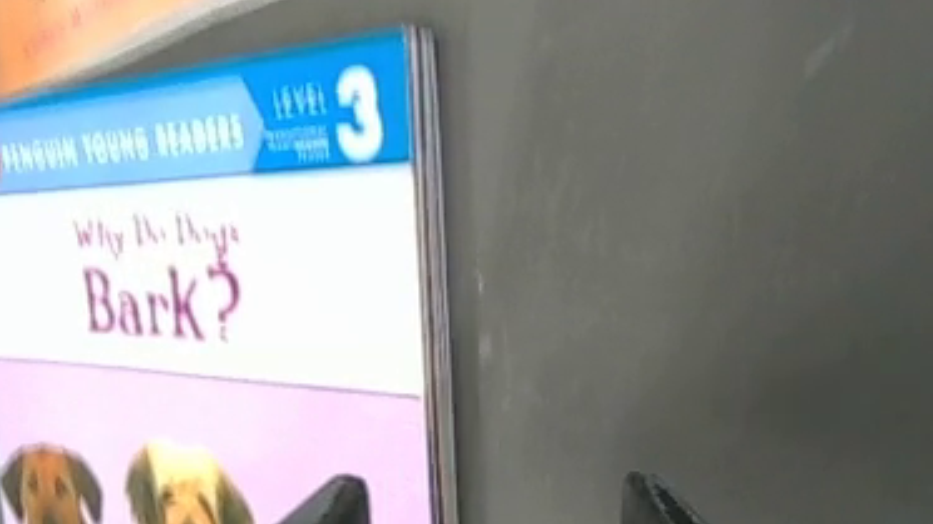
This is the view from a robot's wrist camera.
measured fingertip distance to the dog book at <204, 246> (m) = 0.097
